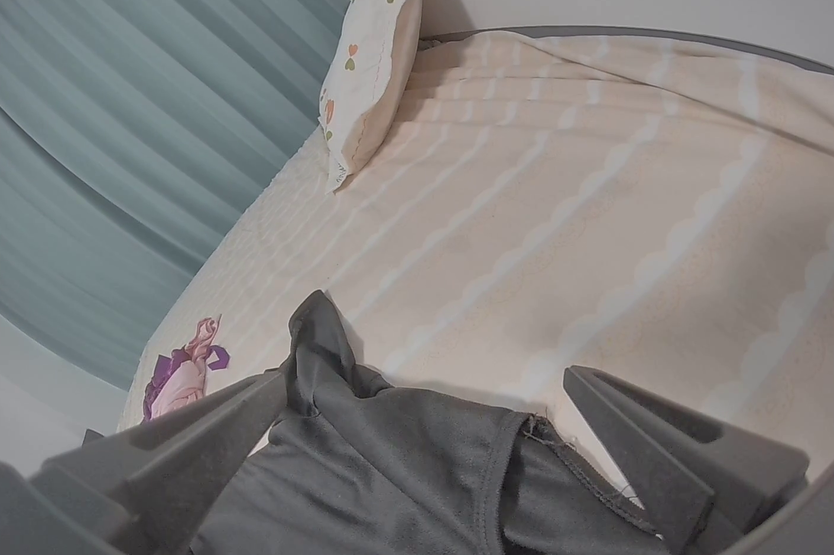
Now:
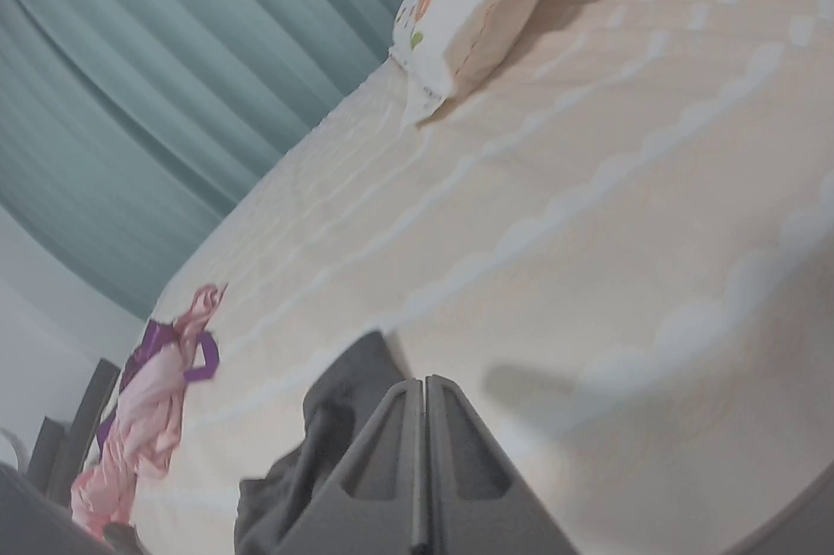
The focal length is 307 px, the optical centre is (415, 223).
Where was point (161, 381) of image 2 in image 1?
[187, 382]
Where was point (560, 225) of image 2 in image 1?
[381, 234]
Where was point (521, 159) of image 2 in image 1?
[375, 207]
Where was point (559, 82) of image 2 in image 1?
[398, 162]
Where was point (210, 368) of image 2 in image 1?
[224, 361]
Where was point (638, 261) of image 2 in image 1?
[400, 241]
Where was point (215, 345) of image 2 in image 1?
[223, 349]
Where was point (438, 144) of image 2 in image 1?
[344, 202]
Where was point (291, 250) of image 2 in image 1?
[269, 277]
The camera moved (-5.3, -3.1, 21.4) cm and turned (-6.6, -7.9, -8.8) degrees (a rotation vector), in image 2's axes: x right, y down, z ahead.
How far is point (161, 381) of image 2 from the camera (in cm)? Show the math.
In image 1: (187, 382)
Lens distortion: too large to triangulate
Depth ≈ 28.7 cm
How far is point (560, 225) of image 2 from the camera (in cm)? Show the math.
In image 1: (381, 234)
Lens distortion: small
With the camera's turn undone = (381, 234) rotated by (6.6, 7.9, 8.8) degrees = (425, 197)
Disparity in x = 425 - 560 = -135 px
Pixels from centre = 425 - 415 = 10 px
Depth = (focal length × move right - pixels from centre × move ahead) / disparity = (307 × (-5.3) - 10 × 21.4) / (-135) = (-1627.1 - 214) / (-135) = -1841.1 / (-135) = 13.6 cm
